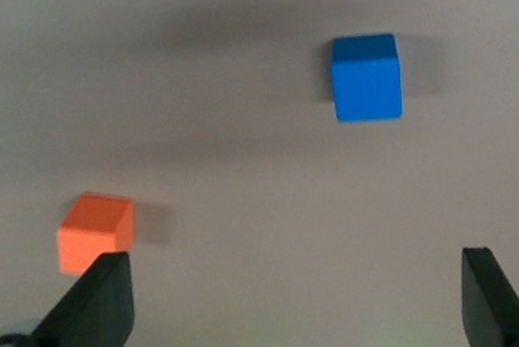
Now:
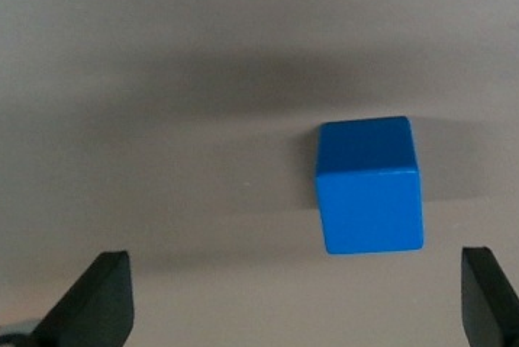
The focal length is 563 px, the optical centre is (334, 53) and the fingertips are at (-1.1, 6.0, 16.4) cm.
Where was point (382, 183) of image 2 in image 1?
[375, 69]
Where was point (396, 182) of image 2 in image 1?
[385, 67]
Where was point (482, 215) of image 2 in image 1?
[448, 106]
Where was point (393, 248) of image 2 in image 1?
[382, 116]
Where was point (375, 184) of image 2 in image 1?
[371, 69]
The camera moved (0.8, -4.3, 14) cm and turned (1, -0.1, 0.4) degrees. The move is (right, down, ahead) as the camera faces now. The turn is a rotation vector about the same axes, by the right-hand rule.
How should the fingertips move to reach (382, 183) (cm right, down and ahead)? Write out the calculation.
In image 1: (375, 69)
Lens distortion: small
Without the rotation = (375, 69) rotated by (-1, 0.1, -0.4) degrees = (376, 79)
Parallax in y = 79 - 183 = -104 px
Pixels from centre = 79 - 53 = 26 px
Depth = (focal length * move down - pixels from centre * move ahead) / parallax = (563 * (-4.3) - 26 * 14) / (-104) = (-2420.9 - 364) / (-104) = -2784.9 / (-104) = 26.8 cm
Right of the camera = (x - centre x) * depth / focal length = (382 - 334) * 26.8 / 563 = 2.3 cm
Down from the camera = (y - centre y) * depth / focal length = (183 - 53) * 26.8 / 563 = 6.2 cm
Offset = (right, down, depth) - fingertips = (2.3, 6.2, 26.8) - (-1.1, 6.0, 16.4) = (3.4, 0.2, 10.4) cm
Would closing now pinch that exact spot? no
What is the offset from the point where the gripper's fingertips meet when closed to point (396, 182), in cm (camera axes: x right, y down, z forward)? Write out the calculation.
In image 1: (385, 67)
Lens distortion: small
Without the rotation = (385, 67) rotated by (-1, 0.1, -0.4) degrees = (386, 76)
Parallax in y = 76 - 182 = -106 px
Pixels from centre = 76 - 53 = 23 px
Depth = (focal length * move down - pixels from centre * move ahead) / parallax = (563 * (-4.3) - 23 * 14) / (-106) = (-2420.9 - 322) / (-106) = -2742.9 / (-106) = 25.9 cm
Right of the camera = (x - centre x) * depth / focal length = (396 - 334) * 25.9 / 563 = 2.9 cm
Down from the camera = (y - centre y) * depth / focal length = (182 - 53) * 25.9 / 563 = 5.9 cm
Offset = (right, down, depth) - fingertips = (2.9, 5.9, 25.9) - (-1.1, 6.0, 16.4) = (4.0, -0.1, 9.5) cm
Would closing now pinch that exact spot? no
